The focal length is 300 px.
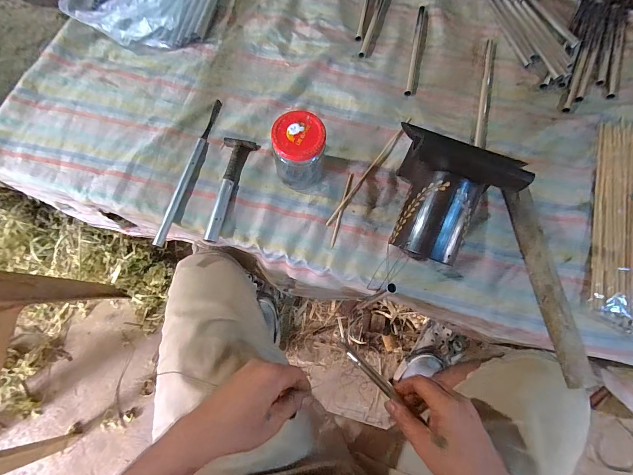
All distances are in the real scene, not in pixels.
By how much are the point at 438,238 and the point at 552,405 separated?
0.280 m

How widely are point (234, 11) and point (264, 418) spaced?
1.991ft

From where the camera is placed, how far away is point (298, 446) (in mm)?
403

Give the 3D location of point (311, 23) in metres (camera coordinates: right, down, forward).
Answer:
(-0.009, -0.358, 0.509)

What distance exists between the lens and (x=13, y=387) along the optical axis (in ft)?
2.649

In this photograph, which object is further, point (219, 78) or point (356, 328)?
point (356, 328)

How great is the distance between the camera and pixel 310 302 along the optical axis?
0.884 m

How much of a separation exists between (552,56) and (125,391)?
47.45 inches

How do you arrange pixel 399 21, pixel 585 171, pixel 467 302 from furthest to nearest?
1. pixel 399 21
2. pixel 585 171
3. pixel 467 302

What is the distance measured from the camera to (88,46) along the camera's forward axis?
0.478 metres

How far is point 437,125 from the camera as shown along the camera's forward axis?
18.23 inches

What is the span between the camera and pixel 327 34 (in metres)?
0.504

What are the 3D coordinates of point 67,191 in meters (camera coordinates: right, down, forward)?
(-0.348, -0.064, 0.425)

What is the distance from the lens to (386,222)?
1.396 feet

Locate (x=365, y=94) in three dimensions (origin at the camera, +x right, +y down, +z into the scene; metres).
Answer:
(0.077, -0.223, 0.474)

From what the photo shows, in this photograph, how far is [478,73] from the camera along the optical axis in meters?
0.488

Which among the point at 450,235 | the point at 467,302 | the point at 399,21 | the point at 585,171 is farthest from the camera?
the point at 399,21

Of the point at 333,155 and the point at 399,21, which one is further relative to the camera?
the point at 399,21

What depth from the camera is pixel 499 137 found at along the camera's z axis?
1.489ft

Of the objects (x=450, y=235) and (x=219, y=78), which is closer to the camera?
(x=450, y=235)

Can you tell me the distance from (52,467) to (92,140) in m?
0.881

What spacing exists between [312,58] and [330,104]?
0.088m

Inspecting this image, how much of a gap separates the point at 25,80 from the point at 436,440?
72.6 cm
